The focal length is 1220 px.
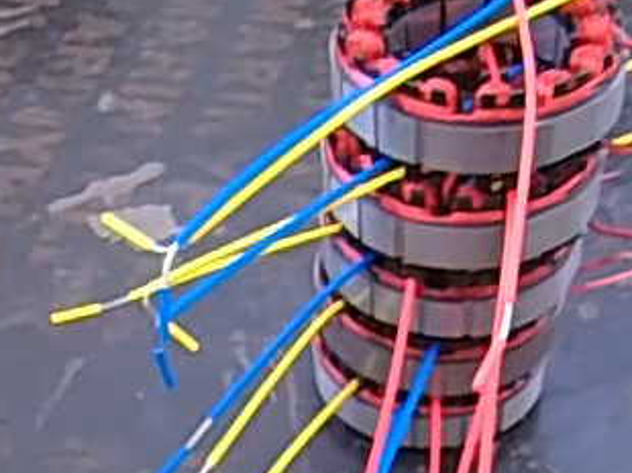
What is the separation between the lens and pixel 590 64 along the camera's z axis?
349mm

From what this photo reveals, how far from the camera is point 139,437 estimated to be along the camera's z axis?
17.77 inches

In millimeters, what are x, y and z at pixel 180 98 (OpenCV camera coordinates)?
(-68, -69, 617)

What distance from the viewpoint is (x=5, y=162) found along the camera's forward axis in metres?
0.583

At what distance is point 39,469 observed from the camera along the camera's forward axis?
0.441 metres

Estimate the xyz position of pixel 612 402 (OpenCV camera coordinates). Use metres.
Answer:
(0.113, 0.063, 0.460)

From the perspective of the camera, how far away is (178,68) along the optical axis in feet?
2.089

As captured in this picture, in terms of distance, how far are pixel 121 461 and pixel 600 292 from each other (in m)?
0.206

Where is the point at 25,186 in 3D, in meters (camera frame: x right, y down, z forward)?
(-0.134, -0.023, 0.569)

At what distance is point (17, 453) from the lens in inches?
17.61

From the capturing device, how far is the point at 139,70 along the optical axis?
63.5 cm

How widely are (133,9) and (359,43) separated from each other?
347 millimetres

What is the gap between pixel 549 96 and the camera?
338mm

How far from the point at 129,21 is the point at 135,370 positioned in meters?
0.260

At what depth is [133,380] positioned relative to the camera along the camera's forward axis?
0.472m
